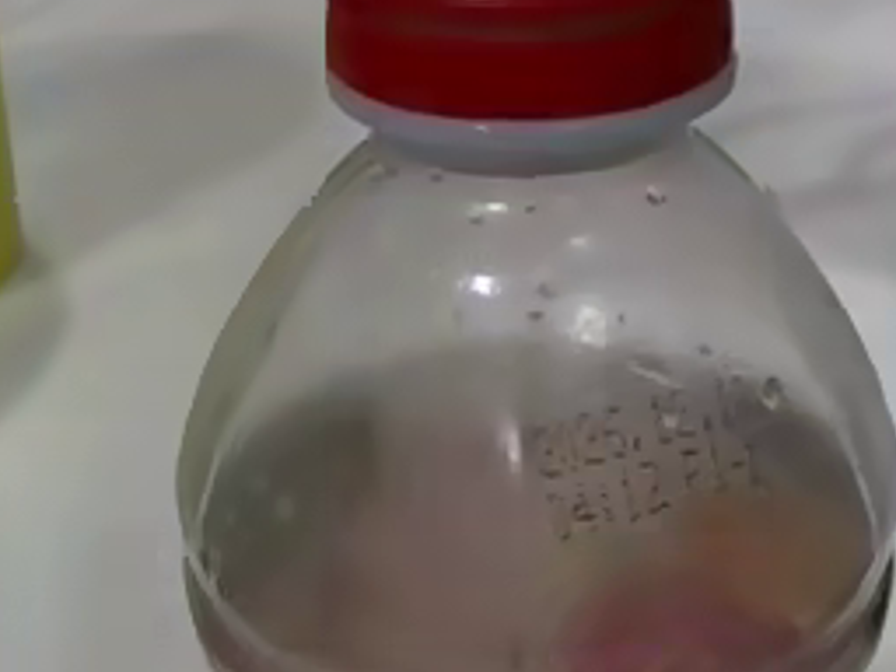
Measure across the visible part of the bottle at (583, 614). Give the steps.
Real size ≈ 6.1 cm
Edge pixels: (187, 565), (874, 650)
Size in pixels = sqrt((874 - 187)^2 + (650 - 565)^2) = 692 px
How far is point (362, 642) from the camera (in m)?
0.109
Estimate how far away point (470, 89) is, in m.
0.097
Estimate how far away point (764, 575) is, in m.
0.108
